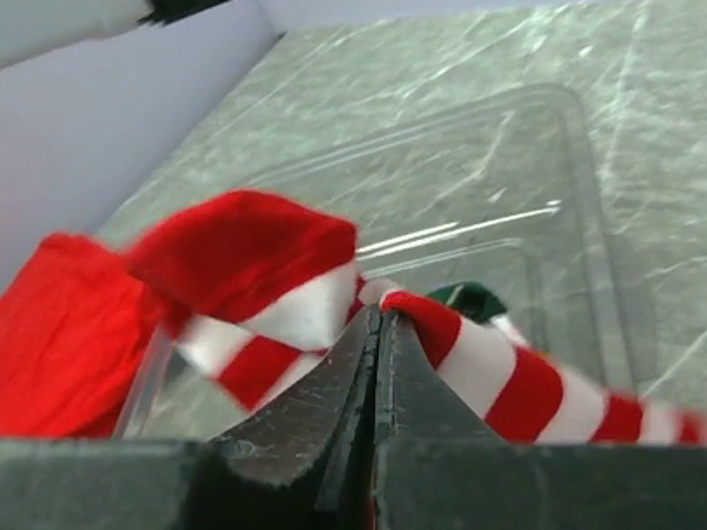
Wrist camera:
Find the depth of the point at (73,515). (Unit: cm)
3.3 cm.
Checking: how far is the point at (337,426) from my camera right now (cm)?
Approximately 8.3 cm.
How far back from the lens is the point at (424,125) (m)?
About 0.654 m from the camera.
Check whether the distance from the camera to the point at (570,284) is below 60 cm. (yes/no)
Yes.
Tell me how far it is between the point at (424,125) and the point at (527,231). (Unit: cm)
Best guess: 19.1 cm.
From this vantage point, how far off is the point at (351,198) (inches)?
Depth: 25.5 in.
